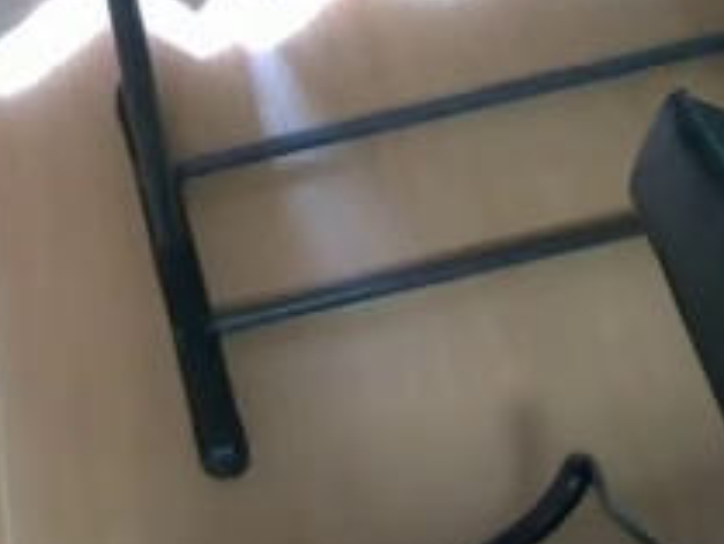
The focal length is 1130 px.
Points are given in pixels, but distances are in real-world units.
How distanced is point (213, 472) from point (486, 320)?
0.27 meters

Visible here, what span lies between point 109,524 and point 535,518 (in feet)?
1.09

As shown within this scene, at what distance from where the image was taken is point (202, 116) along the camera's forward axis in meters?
1.09

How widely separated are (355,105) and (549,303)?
0.26 m

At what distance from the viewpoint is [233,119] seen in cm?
108.7

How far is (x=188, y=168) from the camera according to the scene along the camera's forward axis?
1049 millimetres

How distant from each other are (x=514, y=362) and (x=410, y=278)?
11.1cm

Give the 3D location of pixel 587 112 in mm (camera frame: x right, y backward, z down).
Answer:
(199, -1090, -150)

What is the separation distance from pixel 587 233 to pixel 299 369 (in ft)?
0.91

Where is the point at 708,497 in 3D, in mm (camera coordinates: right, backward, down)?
(254, -936, 169)

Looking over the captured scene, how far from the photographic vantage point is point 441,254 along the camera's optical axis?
1.02 m

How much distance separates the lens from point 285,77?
110.6 cm

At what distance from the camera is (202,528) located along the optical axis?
905 mm

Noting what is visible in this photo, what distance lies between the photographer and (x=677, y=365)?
978 millimetres

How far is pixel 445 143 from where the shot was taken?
3.520 feet

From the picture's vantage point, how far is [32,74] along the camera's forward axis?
42.73 inches

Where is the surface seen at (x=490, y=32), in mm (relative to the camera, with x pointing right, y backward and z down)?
(119, -1130, -235)

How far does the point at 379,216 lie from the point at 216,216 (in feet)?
0.48
